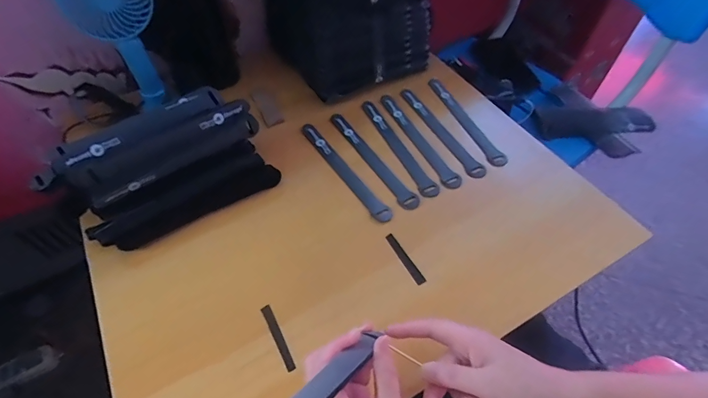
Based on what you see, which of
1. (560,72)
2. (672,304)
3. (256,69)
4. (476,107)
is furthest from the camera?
(560,72)

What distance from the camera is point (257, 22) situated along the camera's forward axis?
0.71 meters

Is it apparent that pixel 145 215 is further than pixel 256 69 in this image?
No

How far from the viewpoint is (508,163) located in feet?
1.84

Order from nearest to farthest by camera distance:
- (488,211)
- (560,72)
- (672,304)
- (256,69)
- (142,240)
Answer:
(142,240)
(488,211)
(256,69)
(672,304)
(560,72)

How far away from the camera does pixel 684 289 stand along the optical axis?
1.23m

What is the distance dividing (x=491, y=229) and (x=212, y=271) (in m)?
0.36

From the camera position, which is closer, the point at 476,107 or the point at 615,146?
the point at 476,107

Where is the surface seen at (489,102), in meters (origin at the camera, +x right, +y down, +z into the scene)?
(0.224, -0.160, 0.630)

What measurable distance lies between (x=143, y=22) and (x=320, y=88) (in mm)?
267

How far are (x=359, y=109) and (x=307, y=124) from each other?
0.09 metres

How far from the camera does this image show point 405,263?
0.44m

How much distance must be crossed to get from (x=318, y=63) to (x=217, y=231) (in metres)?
0.29

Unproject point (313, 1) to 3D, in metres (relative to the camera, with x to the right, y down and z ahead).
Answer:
(-0.056, -0.275, 0.529)

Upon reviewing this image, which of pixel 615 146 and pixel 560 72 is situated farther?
pixel 560 72

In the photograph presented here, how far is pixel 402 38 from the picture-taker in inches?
25.39

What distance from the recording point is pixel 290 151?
545 millimetres

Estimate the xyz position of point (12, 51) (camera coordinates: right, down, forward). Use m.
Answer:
(-0.502, -0.217, 0.559)

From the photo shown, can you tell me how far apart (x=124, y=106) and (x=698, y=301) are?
5.460ft

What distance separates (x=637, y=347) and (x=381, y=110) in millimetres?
990

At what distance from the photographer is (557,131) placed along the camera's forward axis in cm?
77.6

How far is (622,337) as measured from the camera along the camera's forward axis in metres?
1.02

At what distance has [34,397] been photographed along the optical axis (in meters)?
0.84
